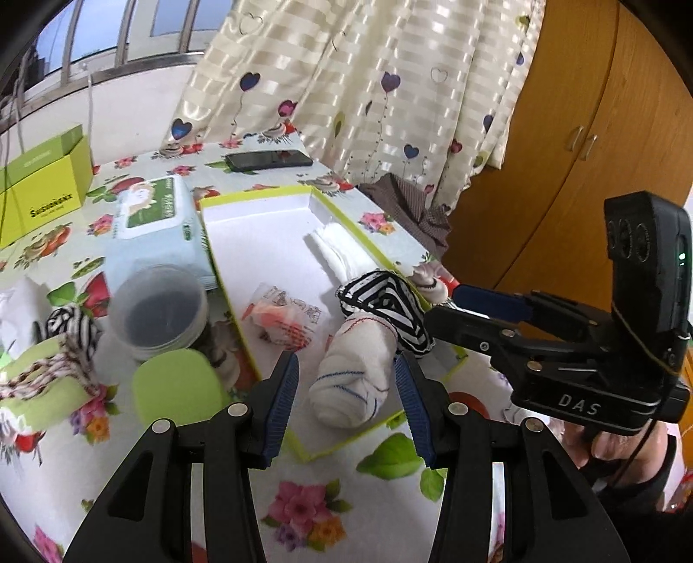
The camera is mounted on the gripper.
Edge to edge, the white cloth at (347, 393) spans 4.6 cm.
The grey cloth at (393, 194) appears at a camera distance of 67.9 cm.
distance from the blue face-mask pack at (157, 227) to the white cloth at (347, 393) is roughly 19.2 cm
